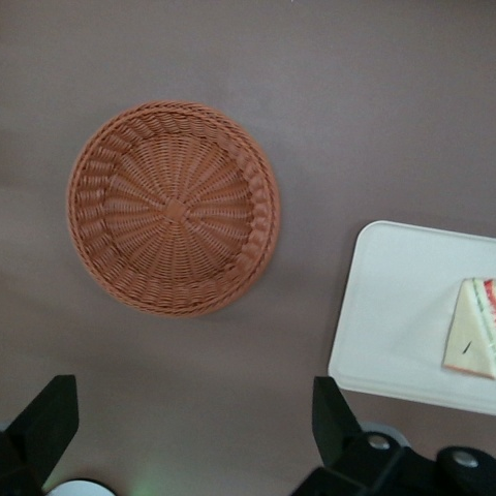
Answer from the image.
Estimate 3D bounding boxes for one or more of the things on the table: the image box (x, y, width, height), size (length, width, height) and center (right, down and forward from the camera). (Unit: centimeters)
1. round wicker basket: [68, 101, 212, 215]; [28.3, 28.2, 6.0]; [-10.4, -5.0, 56.3] cm

